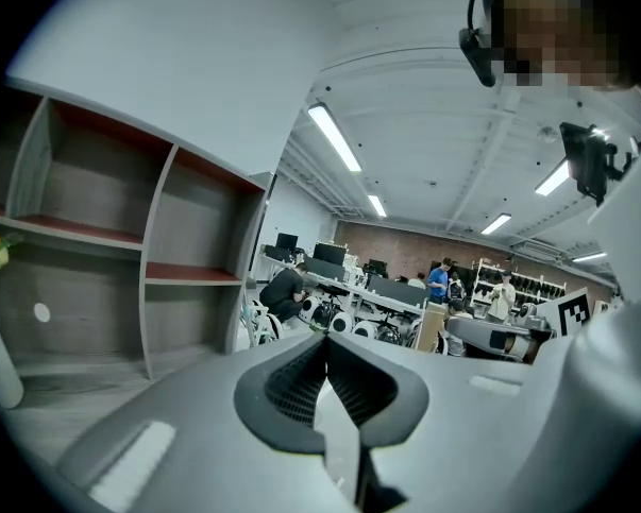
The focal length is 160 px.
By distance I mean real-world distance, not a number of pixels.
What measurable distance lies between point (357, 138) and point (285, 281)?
2.342 m

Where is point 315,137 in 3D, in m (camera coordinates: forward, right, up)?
(2.196, -0.092, 1.909)

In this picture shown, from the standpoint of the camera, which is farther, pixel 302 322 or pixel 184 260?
pixel 302 322

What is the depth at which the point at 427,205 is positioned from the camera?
336.2 centimetres

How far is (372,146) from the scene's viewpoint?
82.86 inches

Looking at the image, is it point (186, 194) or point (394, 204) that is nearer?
point (186, 194)

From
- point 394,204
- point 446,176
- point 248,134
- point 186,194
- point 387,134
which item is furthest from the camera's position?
point 394,204

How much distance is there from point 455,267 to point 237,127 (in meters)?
5.145

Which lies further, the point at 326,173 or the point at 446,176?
the point at 326,173

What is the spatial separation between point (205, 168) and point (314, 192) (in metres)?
4.202

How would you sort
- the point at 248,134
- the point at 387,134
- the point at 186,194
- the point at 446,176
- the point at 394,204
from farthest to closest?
1. the point at 394,204
2. the point at 446,176
3. the point at 387,134
4. the point at 248,134
5. the point at 186,194

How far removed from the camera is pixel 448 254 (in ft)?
12.649

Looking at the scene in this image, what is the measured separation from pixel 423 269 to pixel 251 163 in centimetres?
492.7

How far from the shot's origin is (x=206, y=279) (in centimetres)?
34.2

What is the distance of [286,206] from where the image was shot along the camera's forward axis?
4077 millimetres

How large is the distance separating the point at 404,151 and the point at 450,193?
1470mm

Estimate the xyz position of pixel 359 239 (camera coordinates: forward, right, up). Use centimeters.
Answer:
(527.2, 132.9, 57.6)

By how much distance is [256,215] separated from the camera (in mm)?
420

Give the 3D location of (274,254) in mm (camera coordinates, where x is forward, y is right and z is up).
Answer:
(3307, -968, 44)

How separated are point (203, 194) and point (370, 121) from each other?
7.320 ft

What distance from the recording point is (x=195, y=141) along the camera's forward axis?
31.1cm

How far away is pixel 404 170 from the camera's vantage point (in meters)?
2.434

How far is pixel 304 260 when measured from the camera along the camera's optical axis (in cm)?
284.9
